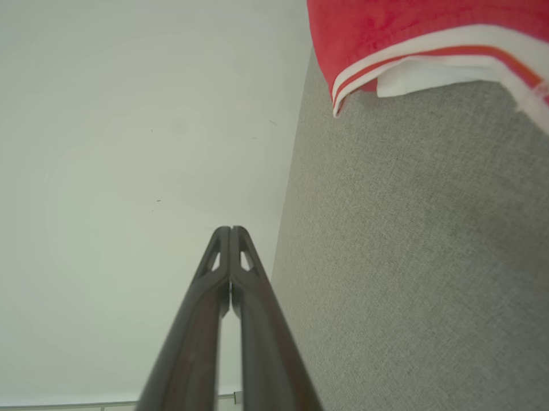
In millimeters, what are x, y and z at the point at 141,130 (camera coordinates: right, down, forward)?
(-255, -145, 514)

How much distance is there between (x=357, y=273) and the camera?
9.14 inches

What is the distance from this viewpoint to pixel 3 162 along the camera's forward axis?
0.484m

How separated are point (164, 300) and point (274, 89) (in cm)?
59.8

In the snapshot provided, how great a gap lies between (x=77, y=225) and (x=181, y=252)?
0.247 meters

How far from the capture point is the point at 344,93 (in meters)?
0.164

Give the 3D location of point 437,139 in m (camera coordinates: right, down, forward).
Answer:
(0.084, -0.034, 0.157)

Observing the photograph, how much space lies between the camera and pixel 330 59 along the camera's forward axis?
0.172 metres

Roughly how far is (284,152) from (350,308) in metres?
0.398

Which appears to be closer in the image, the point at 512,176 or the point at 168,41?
the point at 512,176

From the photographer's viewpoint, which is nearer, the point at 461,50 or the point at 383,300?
the point at 461,50

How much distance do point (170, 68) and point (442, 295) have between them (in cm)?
49.9

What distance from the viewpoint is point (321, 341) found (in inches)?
12.06

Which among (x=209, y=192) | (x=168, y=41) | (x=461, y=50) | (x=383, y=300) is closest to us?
(x=461, y=50)

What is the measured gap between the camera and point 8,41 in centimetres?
39.2

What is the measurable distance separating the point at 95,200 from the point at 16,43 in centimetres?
31.0

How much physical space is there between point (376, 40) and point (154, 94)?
452 millimetres

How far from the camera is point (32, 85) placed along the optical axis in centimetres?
43.3

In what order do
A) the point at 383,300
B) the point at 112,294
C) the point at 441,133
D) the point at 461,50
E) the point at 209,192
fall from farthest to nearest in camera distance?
the point at 112,294
the point at 209,192
the point at 383,300
the point at 441,133
the point at 461,50

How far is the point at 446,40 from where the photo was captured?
0.359ft

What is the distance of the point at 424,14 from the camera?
11.5 cm

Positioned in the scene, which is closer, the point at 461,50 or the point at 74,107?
the point at 461,50

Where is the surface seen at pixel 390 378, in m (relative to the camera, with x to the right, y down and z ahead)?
(0.076, 0.116, 0.196)
